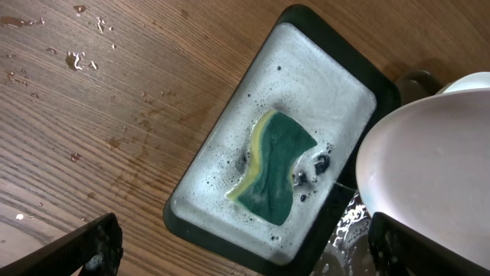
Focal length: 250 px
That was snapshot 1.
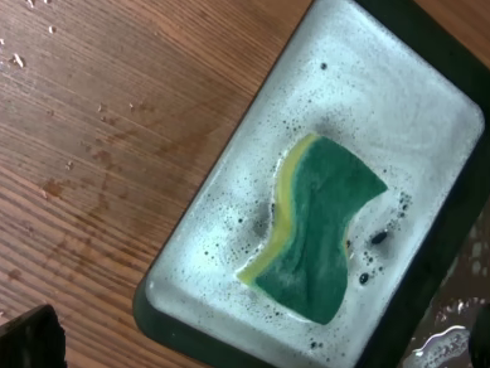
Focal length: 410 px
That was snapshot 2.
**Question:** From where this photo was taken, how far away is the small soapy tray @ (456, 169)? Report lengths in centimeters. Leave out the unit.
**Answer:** 32.0

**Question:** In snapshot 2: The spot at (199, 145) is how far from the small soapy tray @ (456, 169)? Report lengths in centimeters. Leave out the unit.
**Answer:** 20.6

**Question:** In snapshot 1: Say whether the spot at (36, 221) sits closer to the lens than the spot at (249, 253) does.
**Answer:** Yes.

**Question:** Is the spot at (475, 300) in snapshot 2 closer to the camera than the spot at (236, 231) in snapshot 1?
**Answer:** No.

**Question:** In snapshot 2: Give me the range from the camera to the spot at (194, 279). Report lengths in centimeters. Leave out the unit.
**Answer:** 28.1

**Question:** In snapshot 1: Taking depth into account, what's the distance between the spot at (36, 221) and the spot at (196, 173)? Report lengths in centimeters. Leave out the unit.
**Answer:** 16.1

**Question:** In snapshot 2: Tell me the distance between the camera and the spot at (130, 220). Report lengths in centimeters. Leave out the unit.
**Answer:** 27.4

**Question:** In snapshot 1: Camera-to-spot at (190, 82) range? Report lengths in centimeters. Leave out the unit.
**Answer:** 27.2

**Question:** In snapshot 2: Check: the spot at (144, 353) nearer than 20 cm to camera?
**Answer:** No.

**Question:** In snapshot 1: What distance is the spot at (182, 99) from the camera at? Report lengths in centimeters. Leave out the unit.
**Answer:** 27.1

